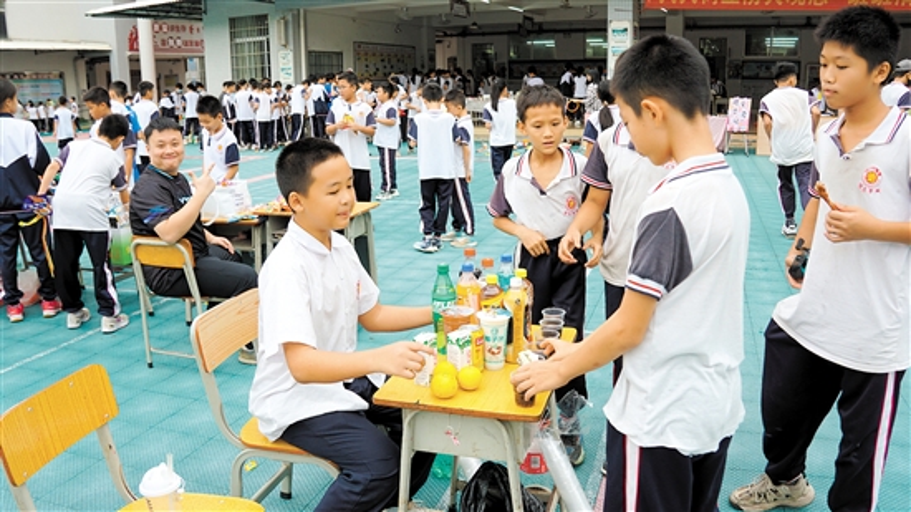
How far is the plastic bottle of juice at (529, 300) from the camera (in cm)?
237.3
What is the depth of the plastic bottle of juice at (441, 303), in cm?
231.2
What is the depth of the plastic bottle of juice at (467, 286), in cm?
231.2
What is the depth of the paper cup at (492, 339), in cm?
214.6
